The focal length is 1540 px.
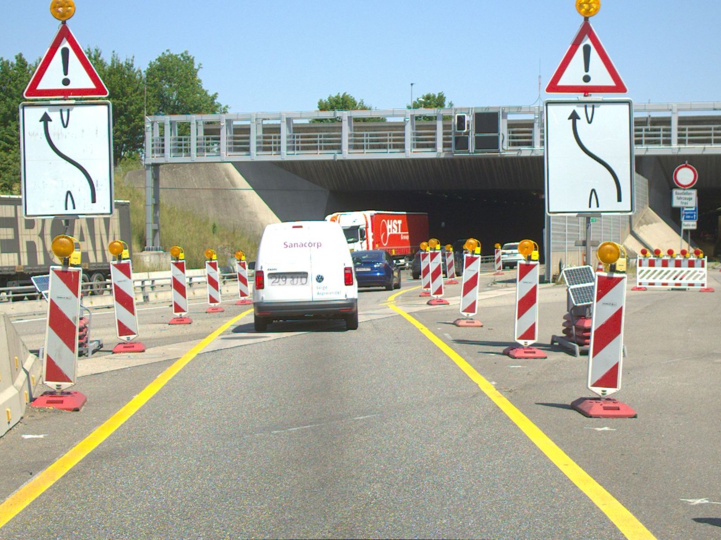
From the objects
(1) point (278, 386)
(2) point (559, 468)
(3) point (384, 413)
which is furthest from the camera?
(1) point (278, 386)

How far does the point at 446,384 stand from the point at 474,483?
6652mm

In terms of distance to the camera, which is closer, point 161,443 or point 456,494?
point 456,494

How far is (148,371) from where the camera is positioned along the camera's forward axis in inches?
704

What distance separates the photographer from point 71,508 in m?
9.12

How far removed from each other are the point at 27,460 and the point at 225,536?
3051 mm

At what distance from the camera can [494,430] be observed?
12.9 m

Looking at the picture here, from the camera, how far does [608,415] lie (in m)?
13.5

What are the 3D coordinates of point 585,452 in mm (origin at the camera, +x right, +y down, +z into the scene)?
(1684, 1357, 11555)

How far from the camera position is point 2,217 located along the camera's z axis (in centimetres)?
5499

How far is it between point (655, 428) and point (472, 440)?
2.04 meters

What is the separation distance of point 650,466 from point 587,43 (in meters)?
13.6

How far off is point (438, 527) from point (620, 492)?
1.69 meters

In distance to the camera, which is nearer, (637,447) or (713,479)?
(713,479)

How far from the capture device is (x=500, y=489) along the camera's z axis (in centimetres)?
986

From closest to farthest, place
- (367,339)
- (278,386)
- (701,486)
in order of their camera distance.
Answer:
(701,486), (278,386), (367,339)

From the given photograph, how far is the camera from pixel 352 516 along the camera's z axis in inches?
345

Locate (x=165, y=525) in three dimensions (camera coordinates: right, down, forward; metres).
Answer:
(-1.07, 1.39, 8.47)

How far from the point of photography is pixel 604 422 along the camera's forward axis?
13.6 meters

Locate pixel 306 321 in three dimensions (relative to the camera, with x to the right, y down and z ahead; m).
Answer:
(-0.88, 0.85, 25.45)

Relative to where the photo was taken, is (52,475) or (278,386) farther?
(278,386)

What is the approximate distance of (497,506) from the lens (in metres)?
9.14

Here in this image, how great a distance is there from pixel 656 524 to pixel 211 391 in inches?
307
